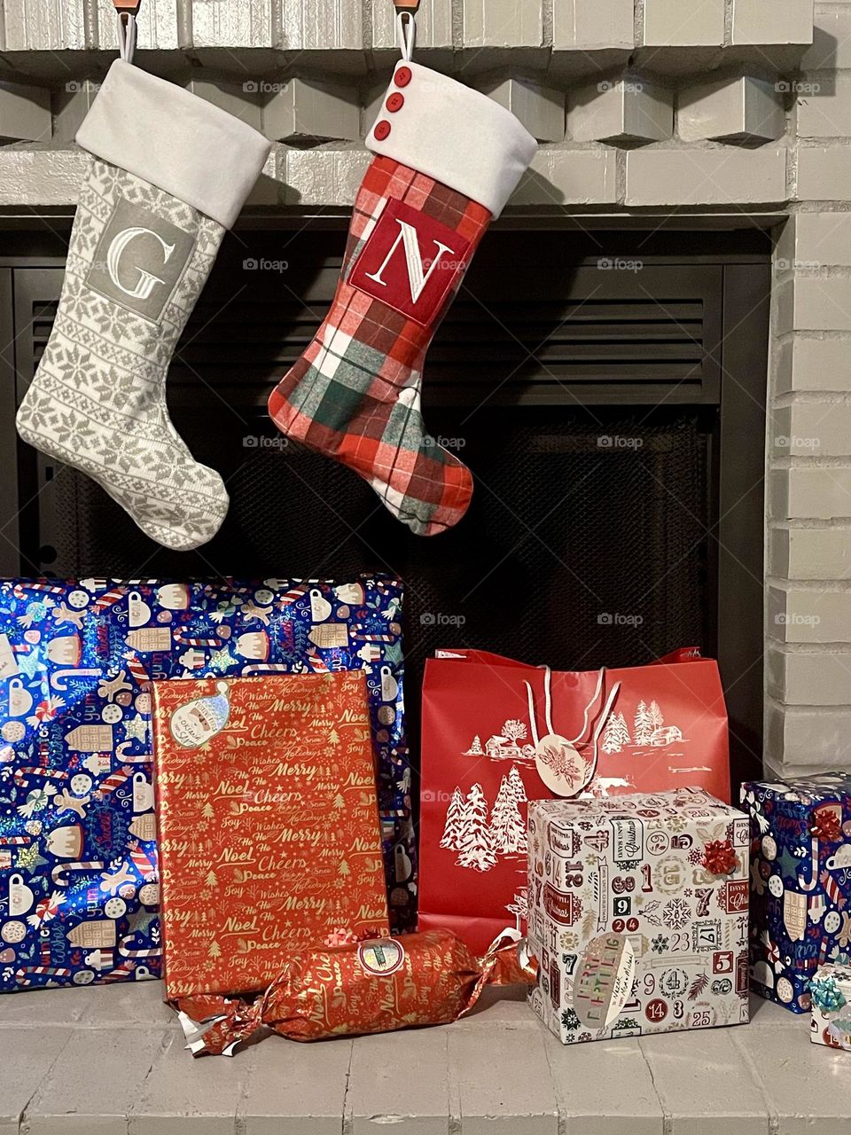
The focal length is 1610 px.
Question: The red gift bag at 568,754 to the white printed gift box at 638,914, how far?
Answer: Around 0.21 meters.

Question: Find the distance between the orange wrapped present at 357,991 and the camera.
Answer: It's roughly 1.55 meters from the lens.

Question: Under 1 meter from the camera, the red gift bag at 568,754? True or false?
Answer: False

